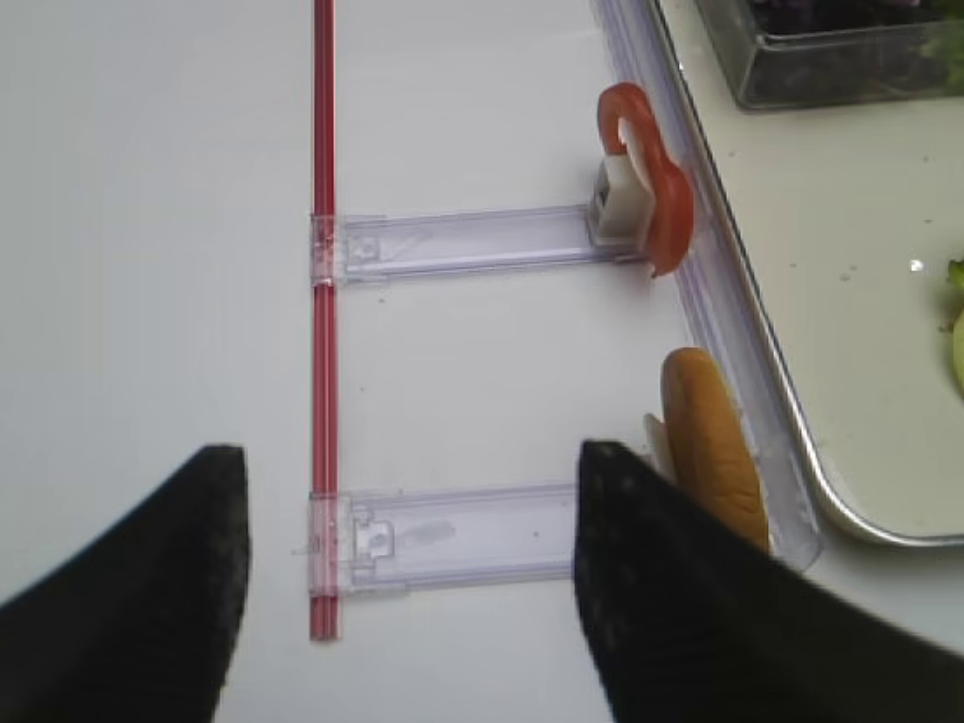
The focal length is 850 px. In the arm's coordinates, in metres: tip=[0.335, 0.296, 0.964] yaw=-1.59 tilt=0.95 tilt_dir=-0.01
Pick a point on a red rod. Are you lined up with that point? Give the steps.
Red rod: at (325, 350)
Spot straight below the gripper: (416, 718)
Error right in the picture ≈ -0.039 m
Error up in the picture ≈ 0.148 m
Picture right, in the arm's axes = (cos(yaw), sin(yaw)) = (cos(-1.59), sin(-1.59)) = (-0.019, -1.000)
Picture up, in the arm's axes = (-sin(yaw), cos(yaw)) = (1.000, -0.019)
Move = error right * picture right + error up * picture up = -0.039 * (-0.019, -1.000) + 0.148 * (1.000, -0.019) = (0.149, 0.036) m
Goal = tip + move = (0.335, 0.296) + (0.149, 0.036) = (0.484, 0.332) m
Distance to move = sqrt(0.149^2 + 0.036^2) = 0.153 m
Lined up (within 0.02 m)? 0.153 >= 0.02, so no
